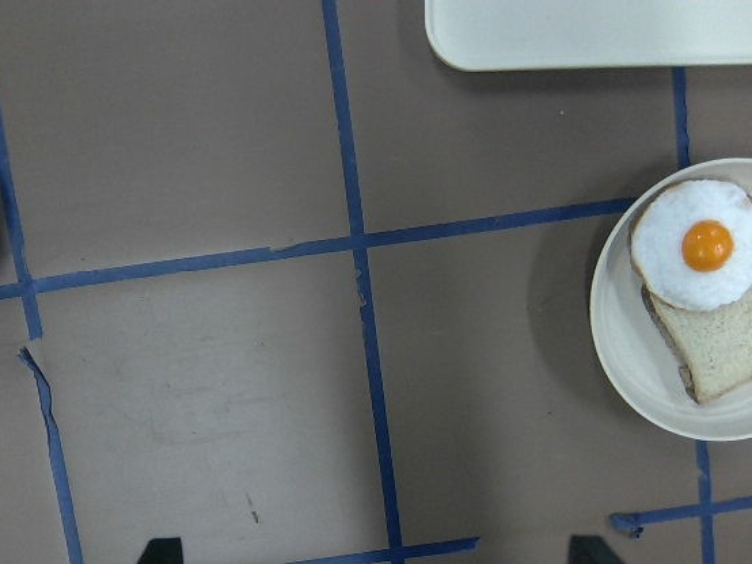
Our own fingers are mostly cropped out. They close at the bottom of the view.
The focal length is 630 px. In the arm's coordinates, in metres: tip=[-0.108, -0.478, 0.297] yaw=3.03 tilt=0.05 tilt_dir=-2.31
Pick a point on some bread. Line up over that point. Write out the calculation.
Bread: pixel (711, 342)
Spot straight below the gripper: (328, 376)
Gap right in the picture ≈ 0.273 m
Gap up in the picture ≈ 0.022 m
Picture right, in the arm's axes = (cos(yaw), sin(yaw)) = (cos(3.03), sin(3.03)) = (-0.994, 0.111)
Picture up, in the arm's axes = (-sin(yaw), cos(yaw)) = (-0.111, -0.994)
Move = gap right · picture right + gap up · picture up = 0.273 · (-0.994, 0.111) + 0.022 · (-0.111, -0.994) = (-0.274, 0.008) m
New position = tip + move = (-0.108, -0.478) + (-0.274, 0.008) = (-0.382, -0.470) m
Length of the move = √((-0.274)² + 0.008²) = 0.274 m
Lined up before the move (within 0.02 m)? 0.274 ≥ 0.02, so no
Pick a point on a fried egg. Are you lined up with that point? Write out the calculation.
Fried egg: pixel (692, 233)
Spot straight below the gripper: (328, 376)
Gap right in the picture ≈ 0.249 m
Gap up in the picture ≈ 0.098 m
Picture right, in the arm's axes = (cos(yaw), sin(yaw)) = (cos(3.03), sin(3.03)) = (-0.994, 0.111)
Picture up, in the arm's axes = (-sin(yaw), cos(yaw)) = (-0.111, -0.994)
Move = gap right · picture right + gap up · picture up = 0.249 · (-0.994, 0.111) + 0.098 · (-0.111, -0.994) = (-0.258, -0.070) m
New position = tip + move = (-0.108, -0.478) + (-0.258, -0.070) = (-0.366, -0.548) m
Length of the move = √((-0.258)² + (-0.070)²) = 0.267 m
Lined up (within 0.02 m)? 0.267 ≥ 0.02, so no
